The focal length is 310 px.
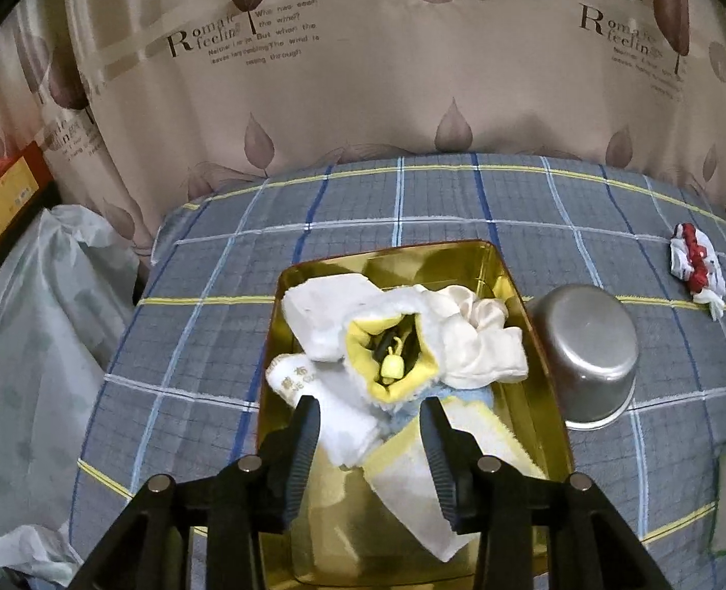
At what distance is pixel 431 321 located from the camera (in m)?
0.16

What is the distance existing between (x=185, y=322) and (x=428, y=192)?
0.32 meters

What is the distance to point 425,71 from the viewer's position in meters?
0.31

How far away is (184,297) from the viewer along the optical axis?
32.3 cm

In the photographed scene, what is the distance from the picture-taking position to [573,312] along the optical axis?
0.619 ft

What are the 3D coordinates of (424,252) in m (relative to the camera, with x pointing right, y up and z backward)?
(0.049, 0.034, -0.246)

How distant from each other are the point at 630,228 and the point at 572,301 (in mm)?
233

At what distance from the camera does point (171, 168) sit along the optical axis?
1.360 feet

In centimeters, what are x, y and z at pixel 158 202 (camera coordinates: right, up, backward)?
(-33.9, 16.0, -42.7)

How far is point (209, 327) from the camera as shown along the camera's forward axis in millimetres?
286

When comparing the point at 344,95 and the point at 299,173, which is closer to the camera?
the point at 344,95

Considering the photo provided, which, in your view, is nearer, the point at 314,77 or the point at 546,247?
the point at 546,247

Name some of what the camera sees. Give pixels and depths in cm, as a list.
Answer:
- small yellow clip [392, 368]: 16.0 cm
- steel bowl [585, 354]: 16.8 cm
- plaid blanket [210, 284]: 32.7 cm
- leaf-printed curtain [374, 95]: 34.6 cm
- gold tray [536, 354]: 16.9 cm

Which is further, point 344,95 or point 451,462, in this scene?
point 344,95

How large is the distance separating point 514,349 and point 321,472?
0.15 m

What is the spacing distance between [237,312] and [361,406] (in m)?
0.18

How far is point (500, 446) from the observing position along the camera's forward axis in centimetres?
12.6

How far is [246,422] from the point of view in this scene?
0.22 m
